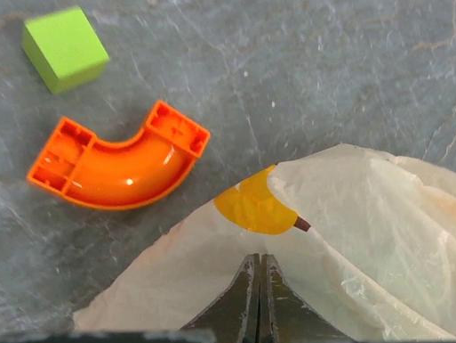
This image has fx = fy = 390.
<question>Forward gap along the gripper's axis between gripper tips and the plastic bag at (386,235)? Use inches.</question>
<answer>0.3 inches</answer>
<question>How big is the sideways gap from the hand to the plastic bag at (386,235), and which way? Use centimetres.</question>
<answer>4.9 centimetres to the right</answer>
